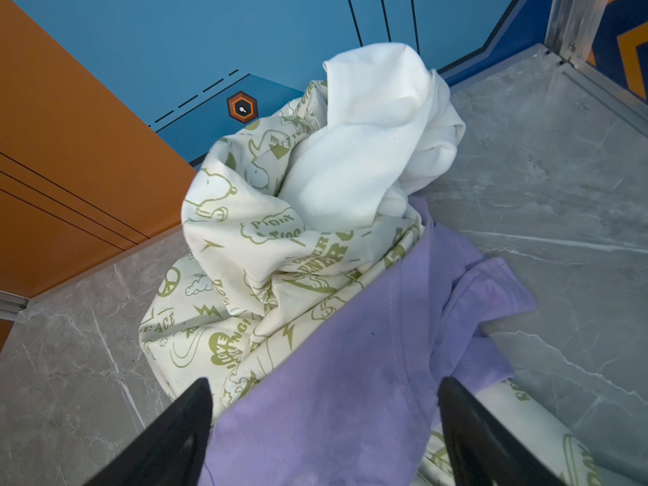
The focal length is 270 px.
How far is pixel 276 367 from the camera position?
0.172 m

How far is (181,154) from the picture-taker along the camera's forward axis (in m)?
0.446

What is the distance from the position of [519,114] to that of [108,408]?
667 mm

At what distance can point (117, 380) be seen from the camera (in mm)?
413

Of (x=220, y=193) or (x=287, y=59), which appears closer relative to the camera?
(x=220, y=193)

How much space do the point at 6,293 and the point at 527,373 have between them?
3.323 feet

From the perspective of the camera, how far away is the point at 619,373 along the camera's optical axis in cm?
20.6

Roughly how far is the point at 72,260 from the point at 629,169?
3.026ft

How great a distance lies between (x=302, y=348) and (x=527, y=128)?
1.163 ft

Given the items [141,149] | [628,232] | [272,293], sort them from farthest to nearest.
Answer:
[141,149]
[628,232]
[272,293]

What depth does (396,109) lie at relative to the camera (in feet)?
0.689

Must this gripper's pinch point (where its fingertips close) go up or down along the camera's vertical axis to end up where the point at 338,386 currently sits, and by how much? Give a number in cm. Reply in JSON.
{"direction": "down", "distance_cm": 2.7}

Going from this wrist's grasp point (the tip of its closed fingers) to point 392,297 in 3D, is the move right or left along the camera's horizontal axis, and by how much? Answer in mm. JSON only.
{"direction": "right", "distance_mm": 41}

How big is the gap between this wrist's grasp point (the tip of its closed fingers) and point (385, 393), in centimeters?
7.8

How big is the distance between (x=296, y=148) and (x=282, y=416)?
178 mm

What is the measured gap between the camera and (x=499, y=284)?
250 mm

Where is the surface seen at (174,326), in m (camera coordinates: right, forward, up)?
(-0.150, 0.277, -0.078)

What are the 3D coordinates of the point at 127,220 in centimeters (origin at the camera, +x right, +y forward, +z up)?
(-38.9, 54.1, 4.2)

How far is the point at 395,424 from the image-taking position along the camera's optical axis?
156 millimetres

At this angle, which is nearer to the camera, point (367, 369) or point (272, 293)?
point (367, 369)

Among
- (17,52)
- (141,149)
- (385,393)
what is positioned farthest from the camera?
(141,149)

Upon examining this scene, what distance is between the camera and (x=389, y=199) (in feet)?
0.624

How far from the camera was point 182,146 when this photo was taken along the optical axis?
0.435m

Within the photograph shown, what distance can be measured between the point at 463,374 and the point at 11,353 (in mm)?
839

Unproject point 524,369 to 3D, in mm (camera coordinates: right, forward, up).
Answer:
(166, 228, -98)

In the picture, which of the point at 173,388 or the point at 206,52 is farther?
the point at 206,52

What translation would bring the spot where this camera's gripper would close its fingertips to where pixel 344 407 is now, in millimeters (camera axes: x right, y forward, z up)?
(12, 59, -38)
